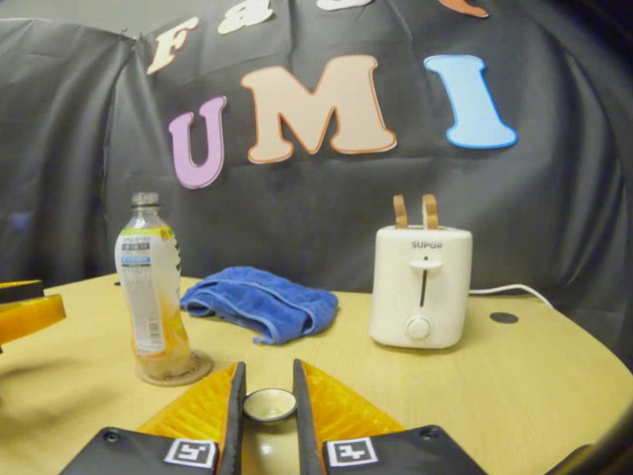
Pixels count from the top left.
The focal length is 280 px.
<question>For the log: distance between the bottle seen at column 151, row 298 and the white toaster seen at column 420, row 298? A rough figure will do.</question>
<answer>That's roughly 309 mm.</answer>
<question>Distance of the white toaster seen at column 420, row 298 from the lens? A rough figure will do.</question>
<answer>The camera is 334 mm from the white toaster seen at column 420, row 298.</answer>
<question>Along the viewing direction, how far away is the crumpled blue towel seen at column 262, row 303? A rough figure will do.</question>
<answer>The depth is 409 mm.</answer>
